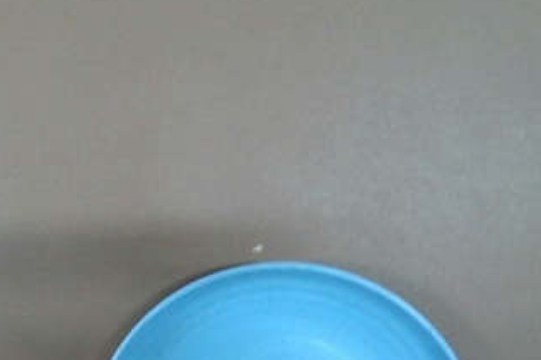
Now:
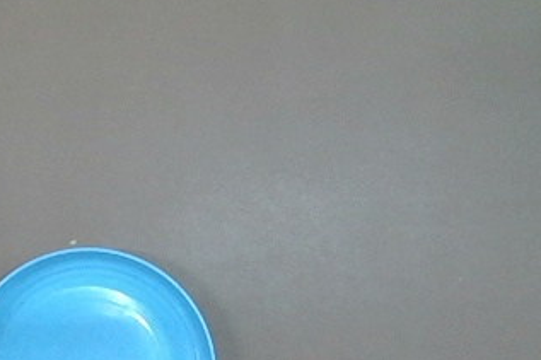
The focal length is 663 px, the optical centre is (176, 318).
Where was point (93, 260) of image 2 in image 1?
[290, 276]
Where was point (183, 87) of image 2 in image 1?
out of view
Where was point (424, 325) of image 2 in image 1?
out of view
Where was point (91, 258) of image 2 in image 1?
[287, 274]
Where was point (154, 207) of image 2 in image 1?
[387, 192]
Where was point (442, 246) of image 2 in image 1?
out of view
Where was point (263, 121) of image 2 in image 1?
out of view
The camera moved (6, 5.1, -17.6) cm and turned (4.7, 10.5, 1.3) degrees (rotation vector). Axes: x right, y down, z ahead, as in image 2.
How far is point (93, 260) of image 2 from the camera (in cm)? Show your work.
Match in image 1: (290, 276)
Lens distortion: small
With the camera's turn undone = (290, 276) rotated by (-4.7, -10.5, -1.3) degrees = (167, 330)
Disparity in x = 167 − 93 = 74 px
Pixels from centre = 167 − 176 = -9 px
Depth = (focal length × move right − pixels from centre × move ahead) ÷ disparity = (663 × 6 − (-9) × (-17.6)) ÷ 74 = (3978 − 158.4) ÷ 74 = 3819.6 ÷ 74 = 51.6 cm
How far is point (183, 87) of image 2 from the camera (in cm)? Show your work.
Match in image 1: out of view, so can't triangulate
Estimated depth ≈ 51.9 cm
